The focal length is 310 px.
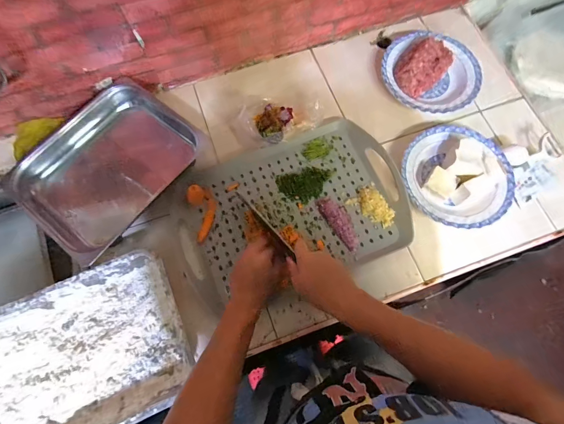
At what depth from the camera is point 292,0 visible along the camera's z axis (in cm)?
61.7

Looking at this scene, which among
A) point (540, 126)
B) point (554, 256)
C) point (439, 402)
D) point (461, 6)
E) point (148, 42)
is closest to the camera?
point (439, 402)

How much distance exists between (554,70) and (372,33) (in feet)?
1.76

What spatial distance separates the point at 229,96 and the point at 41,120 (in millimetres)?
419

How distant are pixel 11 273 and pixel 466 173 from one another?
1.05 meters

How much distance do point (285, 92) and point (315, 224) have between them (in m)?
0.32

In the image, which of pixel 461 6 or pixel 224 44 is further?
pixel 461 6

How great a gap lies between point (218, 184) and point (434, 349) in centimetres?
47.5

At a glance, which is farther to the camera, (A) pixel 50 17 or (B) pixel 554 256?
(B) pixel 554 256

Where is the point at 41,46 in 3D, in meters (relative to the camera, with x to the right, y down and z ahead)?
(-0.430, -0.296, 0.546)

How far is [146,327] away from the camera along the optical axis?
1.838 feet

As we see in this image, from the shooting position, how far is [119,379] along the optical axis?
1.736 ft

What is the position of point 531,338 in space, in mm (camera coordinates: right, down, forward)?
(1122, 570, 1374)

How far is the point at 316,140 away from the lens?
2.195 ft

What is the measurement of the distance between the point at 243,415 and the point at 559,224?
2.418ft

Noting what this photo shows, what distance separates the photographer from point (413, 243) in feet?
1.96

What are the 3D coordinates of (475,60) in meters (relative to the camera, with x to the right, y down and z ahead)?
(0.434, -0.338, 0.684)

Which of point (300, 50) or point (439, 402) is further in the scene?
point (300, 50)

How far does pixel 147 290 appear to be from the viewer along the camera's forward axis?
579 millimetres

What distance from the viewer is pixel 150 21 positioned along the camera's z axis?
56.9 centimetres

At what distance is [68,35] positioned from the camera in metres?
0.54

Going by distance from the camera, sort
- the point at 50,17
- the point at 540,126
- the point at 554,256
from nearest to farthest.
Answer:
the point at 50,17, the point at 540,126, the point at 554,256

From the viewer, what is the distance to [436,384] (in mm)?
384
